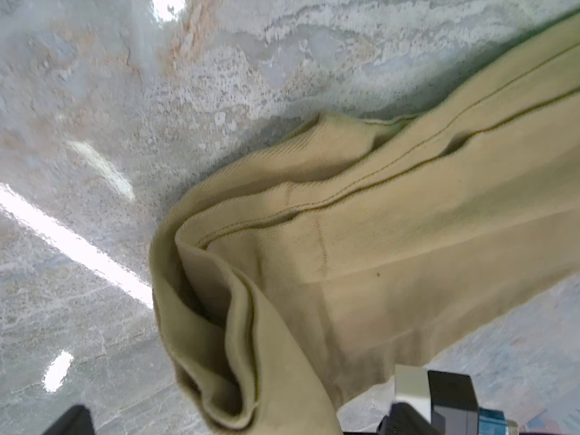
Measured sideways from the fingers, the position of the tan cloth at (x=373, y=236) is eight centimetres right.
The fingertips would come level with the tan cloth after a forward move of thirteen centimetres.
